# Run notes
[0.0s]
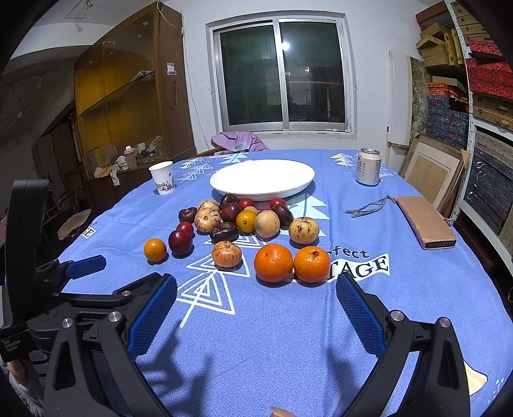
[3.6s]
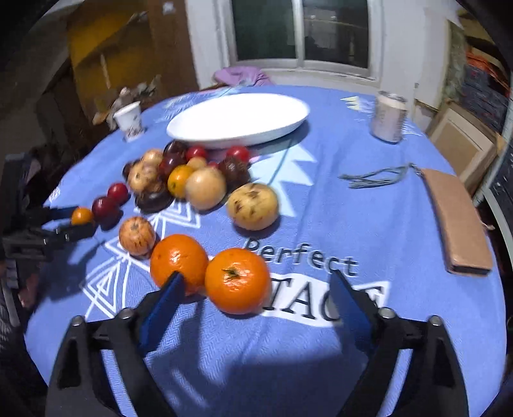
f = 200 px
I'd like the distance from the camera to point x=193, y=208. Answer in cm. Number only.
21

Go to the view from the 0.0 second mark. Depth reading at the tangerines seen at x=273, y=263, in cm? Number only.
22

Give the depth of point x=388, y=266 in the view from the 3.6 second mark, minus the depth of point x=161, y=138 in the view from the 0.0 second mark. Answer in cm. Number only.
-110

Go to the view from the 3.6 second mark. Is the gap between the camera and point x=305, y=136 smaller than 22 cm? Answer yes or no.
No

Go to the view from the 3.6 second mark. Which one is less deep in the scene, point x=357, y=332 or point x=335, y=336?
point x=357, y=332

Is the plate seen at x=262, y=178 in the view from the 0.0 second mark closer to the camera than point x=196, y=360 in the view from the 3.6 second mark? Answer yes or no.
No

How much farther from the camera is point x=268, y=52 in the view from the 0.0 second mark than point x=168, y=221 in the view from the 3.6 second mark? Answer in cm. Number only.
102

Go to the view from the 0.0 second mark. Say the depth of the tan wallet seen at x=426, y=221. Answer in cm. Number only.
27

